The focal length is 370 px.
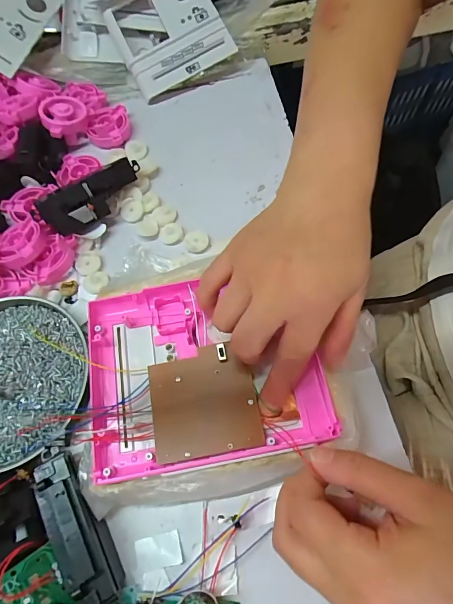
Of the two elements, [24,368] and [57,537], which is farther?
[24,368]

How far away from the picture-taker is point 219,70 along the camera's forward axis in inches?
17.64

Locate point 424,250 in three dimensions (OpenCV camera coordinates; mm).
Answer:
(211, -55, 395)

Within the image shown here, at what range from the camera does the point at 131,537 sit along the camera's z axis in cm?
26.0

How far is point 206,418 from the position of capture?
25.6 cm

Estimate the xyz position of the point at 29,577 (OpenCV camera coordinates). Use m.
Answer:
(-0.119, 0.166, 0.224)

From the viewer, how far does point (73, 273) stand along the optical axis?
35.1 cm

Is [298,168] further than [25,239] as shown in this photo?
No

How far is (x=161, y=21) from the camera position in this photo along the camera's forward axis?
0.43 metres

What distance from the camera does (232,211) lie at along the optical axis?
0.37m

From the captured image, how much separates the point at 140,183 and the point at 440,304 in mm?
313

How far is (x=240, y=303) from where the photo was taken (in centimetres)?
23.7

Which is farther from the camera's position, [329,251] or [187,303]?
[187,303]

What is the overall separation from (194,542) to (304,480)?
100mm

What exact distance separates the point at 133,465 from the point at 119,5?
485mm

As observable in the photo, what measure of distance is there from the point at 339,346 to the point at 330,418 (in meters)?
0.05

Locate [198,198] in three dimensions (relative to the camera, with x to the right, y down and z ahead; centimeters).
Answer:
(-2.8, -10.6, 38.1)

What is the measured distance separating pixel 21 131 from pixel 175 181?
16.5 centimetres

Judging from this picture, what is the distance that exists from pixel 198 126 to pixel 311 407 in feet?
1.08

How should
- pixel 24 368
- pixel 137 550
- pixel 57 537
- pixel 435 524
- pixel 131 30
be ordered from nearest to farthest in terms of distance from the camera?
pixel 435 524 < pixel 57 537 < pixel 137 550 < pixel 24 368 < pixel 131 30

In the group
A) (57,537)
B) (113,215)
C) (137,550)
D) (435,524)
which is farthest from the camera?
(113,215)

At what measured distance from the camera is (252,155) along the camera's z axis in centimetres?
40.1

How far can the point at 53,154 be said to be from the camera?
1.327ft
